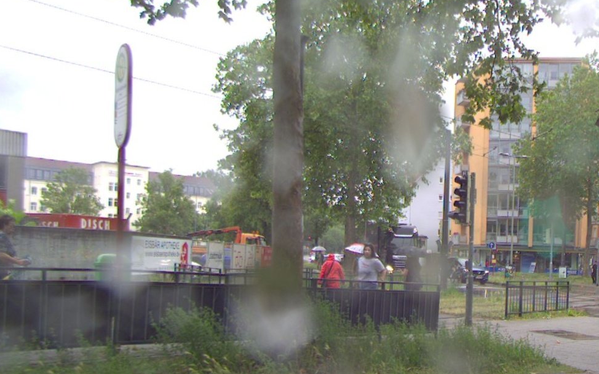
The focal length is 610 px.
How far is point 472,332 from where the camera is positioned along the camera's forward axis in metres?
8.96

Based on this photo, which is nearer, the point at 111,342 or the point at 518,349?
the point at 111,342

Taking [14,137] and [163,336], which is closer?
[163,336]

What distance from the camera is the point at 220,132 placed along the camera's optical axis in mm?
28147

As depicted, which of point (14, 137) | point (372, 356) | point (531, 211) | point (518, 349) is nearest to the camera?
point (372, 356)

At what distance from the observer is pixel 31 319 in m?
6.98

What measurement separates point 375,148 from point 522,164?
27.7m

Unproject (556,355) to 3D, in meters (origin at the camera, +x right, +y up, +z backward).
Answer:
(3.90, -2.45, -8.58)

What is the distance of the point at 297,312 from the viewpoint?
6.92 m

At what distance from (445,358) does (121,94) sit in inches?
193

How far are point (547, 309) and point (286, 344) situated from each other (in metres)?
12.5

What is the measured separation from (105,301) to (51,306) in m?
0.58

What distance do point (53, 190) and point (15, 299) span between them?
5585cm

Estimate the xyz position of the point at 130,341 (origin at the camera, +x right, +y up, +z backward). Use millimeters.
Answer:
(-2052, -1845, -7802)

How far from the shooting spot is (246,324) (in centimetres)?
646

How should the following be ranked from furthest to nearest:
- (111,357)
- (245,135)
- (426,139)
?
(426,139) > (245,135) > (111,357)

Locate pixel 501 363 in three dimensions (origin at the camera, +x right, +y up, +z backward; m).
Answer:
(2.62, -2.21, -7.43)

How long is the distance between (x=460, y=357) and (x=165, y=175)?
192ft

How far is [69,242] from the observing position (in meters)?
18.7

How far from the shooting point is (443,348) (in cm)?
809

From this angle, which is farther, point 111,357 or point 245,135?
point 245,135

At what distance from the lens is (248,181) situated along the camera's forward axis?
2923 centimetres

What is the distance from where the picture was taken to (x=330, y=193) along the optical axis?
43.5 m
